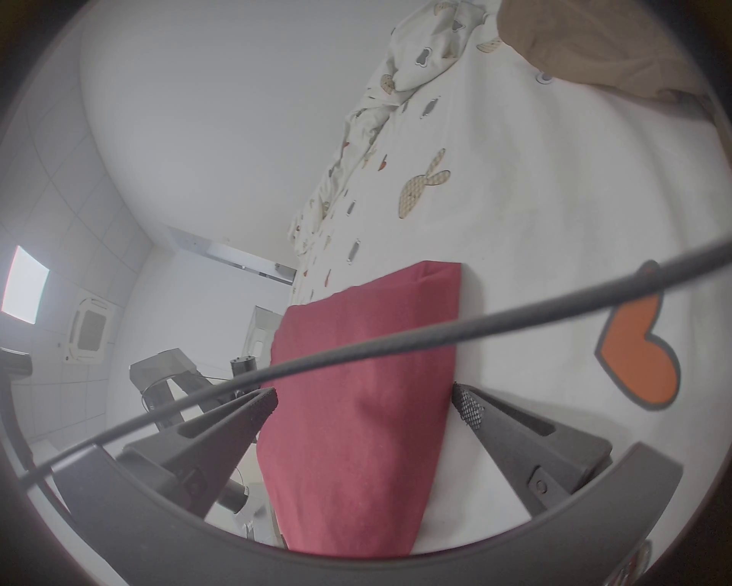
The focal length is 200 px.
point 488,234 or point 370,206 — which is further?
point 370,206

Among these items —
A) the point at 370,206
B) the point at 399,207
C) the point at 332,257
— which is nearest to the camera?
the point at 399,207

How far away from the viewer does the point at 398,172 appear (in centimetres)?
24.6

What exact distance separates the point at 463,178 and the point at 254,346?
63.1cm

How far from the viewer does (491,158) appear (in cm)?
9.6

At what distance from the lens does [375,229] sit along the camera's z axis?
25.1cm

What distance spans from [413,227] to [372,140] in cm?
56.3

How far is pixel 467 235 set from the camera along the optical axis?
0.103 meters

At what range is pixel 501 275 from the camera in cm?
7.7

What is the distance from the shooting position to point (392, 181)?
255 millimetres

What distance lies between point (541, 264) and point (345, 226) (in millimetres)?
428

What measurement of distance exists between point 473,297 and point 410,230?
3.86 inches

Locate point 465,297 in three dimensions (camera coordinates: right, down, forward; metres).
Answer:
(0.051, 0.001, 0.092)

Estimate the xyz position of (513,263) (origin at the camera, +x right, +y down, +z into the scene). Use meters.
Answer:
(0.065, -0.014, 0.072)

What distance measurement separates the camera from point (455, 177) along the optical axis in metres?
0.126

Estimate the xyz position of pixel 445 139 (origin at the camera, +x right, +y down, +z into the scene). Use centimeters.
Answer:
(7.9, -15.1, 15.4)

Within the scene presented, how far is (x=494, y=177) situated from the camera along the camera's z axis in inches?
3.62

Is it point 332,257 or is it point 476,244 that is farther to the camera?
point 332,257

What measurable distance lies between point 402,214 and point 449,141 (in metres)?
0.085

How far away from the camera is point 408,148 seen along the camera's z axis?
24.0 centimetres

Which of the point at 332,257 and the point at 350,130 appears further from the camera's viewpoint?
the point at 350,130

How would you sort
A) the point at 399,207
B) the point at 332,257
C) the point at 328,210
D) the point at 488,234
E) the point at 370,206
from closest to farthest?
1. the point at 488,234
2. the point at 399,207
3. the point at 370,206
4. the point at 332,257
5. the point at 328,210
